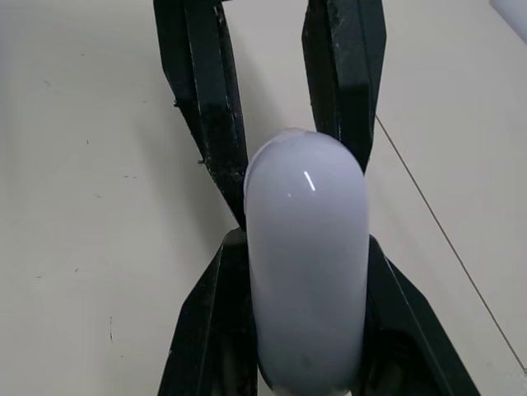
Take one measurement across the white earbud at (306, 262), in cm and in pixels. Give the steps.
Physical span ≈ 2.2 cm
Opposite edges: (250, 264), (366, 260)
Span in pixels = √((366 − 250)² + (264 − 260)²) = 116 px
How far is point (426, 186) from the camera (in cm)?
26.0
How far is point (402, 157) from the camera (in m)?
0.266
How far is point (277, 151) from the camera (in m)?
0.061
